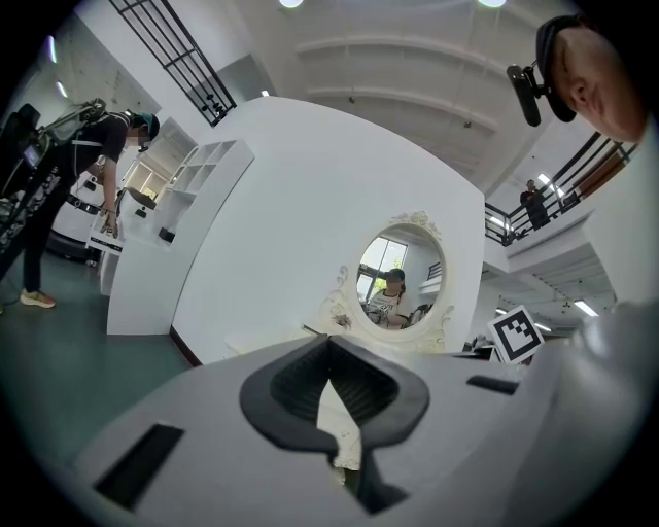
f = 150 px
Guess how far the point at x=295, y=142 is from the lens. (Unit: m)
1.258 metres

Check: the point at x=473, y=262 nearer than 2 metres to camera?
yes

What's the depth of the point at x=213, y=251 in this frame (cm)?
108.0 centimetres

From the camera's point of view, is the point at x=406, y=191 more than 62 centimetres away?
yes

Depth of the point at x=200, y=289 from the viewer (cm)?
101.9 centimetres

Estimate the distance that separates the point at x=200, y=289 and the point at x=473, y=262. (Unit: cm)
192.1 centimetres

